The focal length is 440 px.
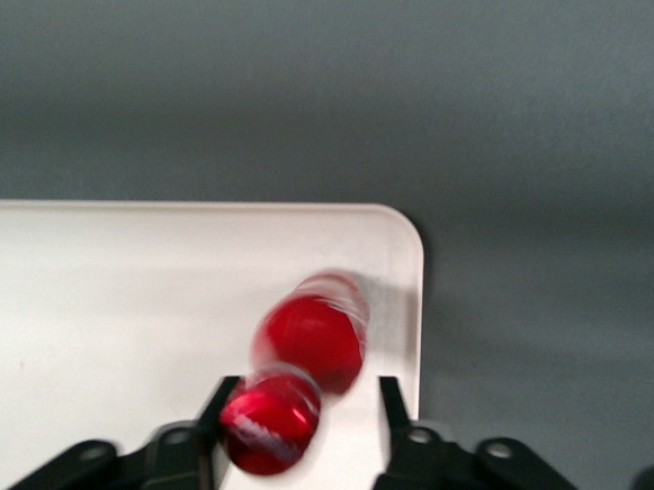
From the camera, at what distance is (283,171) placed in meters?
0.309

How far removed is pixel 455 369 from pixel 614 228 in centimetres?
14.1

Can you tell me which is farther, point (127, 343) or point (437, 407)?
point (127, 343)

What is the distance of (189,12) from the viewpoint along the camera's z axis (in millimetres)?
315

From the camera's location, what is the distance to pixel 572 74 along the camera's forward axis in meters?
0.285

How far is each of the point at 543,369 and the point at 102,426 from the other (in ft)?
1.071

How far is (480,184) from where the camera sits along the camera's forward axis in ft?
0.963

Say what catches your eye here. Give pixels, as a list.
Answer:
- blurred coke bottle (304, 368)

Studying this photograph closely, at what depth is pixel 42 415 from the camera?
33.7 cm

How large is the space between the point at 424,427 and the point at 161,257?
0.853 ft

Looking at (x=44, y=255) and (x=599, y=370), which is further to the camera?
(x=44, y=255)

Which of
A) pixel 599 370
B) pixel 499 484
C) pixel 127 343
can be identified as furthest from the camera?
pixel 127 343

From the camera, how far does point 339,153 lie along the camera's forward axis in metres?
0.305

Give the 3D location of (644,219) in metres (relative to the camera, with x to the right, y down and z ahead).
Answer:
(0.210, -0.017, 0.282)

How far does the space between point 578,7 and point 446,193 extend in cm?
14.9

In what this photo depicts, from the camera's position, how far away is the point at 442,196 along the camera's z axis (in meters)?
0.297

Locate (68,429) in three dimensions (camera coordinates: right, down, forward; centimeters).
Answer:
(-20.1, 14.4, 33.4)

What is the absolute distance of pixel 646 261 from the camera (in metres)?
0.282
